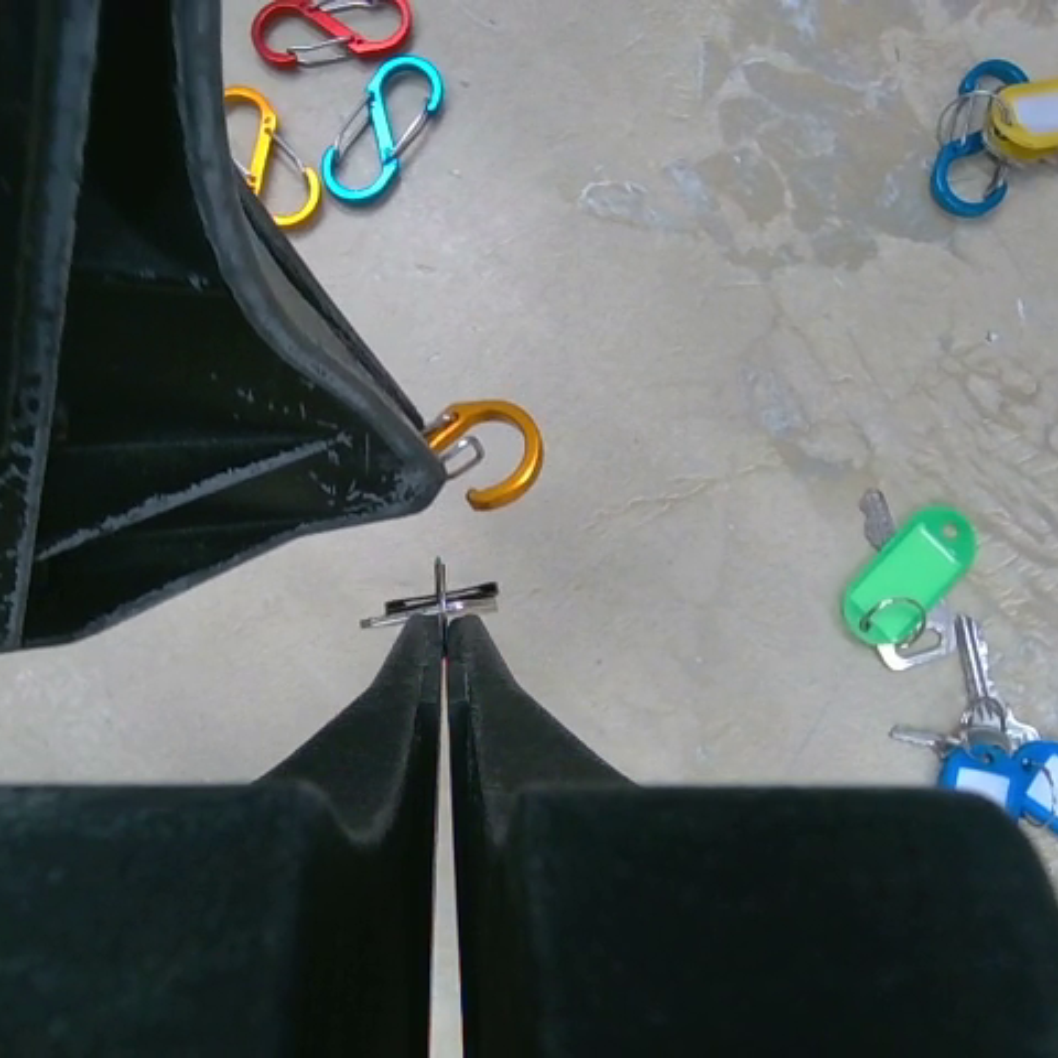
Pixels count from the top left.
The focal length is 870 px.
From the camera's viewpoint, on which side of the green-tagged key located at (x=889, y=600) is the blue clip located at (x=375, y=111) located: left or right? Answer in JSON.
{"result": "left"}
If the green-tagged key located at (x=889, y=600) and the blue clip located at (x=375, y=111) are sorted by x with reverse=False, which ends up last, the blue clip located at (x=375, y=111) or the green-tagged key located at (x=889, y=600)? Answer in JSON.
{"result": "the green-tagged key"}
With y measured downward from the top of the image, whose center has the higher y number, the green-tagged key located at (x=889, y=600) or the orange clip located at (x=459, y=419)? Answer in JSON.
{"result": "the green-tagged key"}
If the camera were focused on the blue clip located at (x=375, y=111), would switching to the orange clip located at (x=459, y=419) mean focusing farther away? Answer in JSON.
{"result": "no"}
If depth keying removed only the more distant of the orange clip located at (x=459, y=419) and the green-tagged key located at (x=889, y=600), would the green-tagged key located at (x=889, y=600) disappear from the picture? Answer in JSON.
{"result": "yes"}
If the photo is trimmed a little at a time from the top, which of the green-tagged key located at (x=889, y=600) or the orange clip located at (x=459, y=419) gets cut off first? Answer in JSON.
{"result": "the orange clip"}
